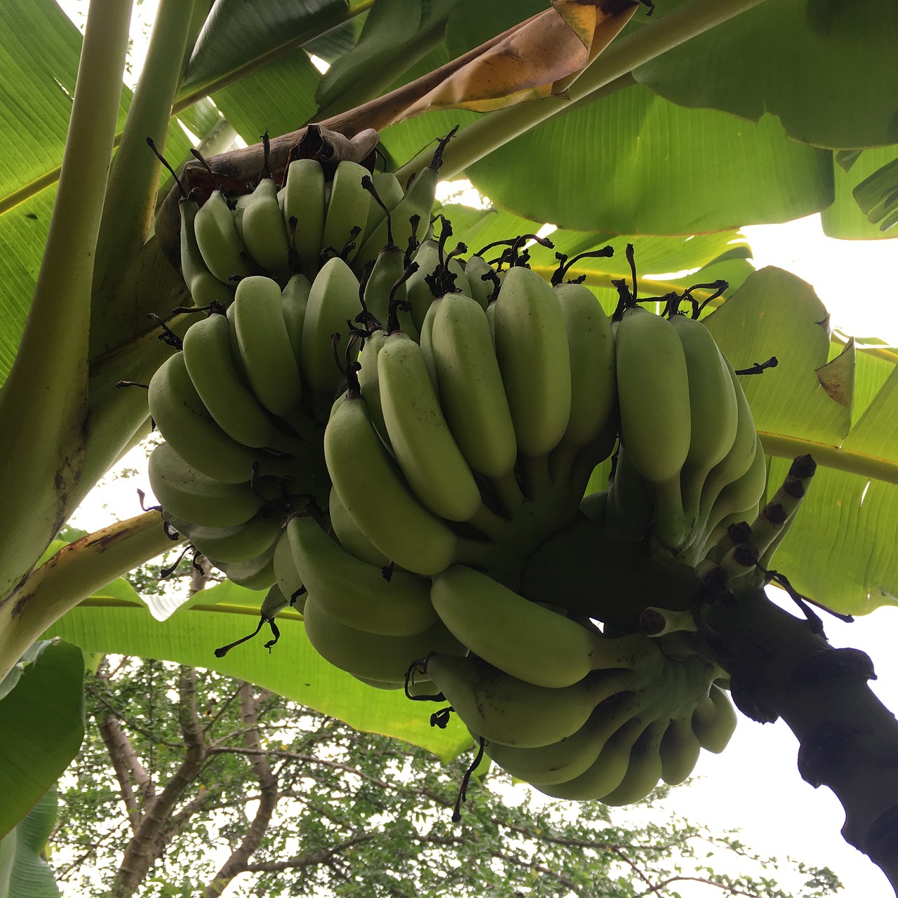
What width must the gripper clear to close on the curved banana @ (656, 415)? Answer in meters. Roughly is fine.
0.04 meters or so.
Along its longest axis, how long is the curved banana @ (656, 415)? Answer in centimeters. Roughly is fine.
That's around 13 centimeters.
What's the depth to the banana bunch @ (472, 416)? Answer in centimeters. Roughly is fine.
About 57 centimeters.
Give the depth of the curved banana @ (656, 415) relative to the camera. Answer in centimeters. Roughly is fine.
I'd say 57 centimeters.
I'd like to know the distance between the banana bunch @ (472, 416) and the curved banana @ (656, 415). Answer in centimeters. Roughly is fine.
10 centimeters
